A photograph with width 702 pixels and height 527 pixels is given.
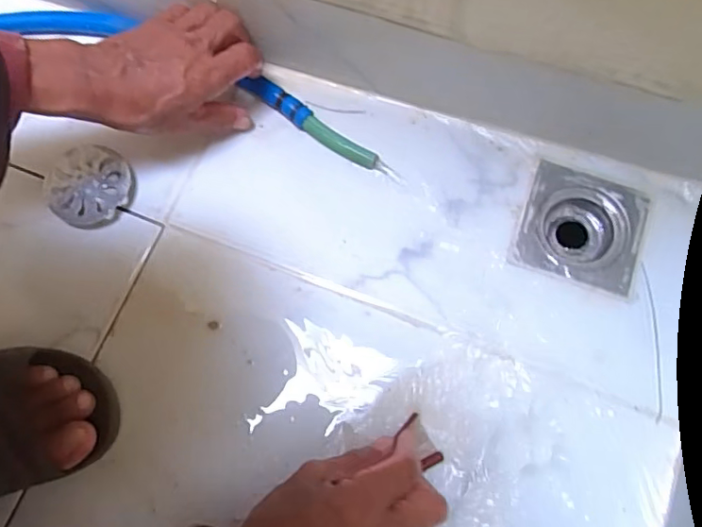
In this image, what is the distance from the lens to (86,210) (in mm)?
462

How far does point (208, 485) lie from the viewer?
40.9 cm

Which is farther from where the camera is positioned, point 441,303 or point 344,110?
point 344,110

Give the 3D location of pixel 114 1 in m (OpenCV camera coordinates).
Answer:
(-0.219, -0.242, 0.503)

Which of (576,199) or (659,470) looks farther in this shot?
(576,199)

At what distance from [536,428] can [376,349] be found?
0.14 metres

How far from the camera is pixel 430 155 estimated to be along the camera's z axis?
47.9cm

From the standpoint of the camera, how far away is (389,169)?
0.47 m

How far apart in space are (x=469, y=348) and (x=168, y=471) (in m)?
0.25

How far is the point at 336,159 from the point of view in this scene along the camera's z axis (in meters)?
0.48

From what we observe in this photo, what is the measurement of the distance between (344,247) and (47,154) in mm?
285

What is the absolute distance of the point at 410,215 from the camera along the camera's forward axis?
466mm

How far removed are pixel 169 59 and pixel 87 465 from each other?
31.3 centimetres

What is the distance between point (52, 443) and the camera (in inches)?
15.37

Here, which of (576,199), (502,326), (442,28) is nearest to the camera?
(442,28)

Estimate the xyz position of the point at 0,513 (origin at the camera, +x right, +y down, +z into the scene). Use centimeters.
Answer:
(-25.7, 18.3, 39.9)

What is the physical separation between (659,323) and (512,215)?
0.14 metres

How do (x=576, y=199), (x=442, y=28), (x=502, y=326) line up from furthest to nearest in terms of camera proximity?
1. (x=576, y=199)
2. (x=502, y=326)
3. (x=442, y=28)

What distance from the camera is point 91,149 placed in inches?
18.76

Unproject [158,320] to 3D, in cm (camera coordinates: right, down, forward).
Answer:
(-15.8, 4.7, 44.7)

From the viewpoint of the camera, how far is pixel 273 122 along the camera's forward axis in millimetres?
500

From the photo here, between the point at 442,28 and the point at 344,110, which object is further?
the point at 344,110
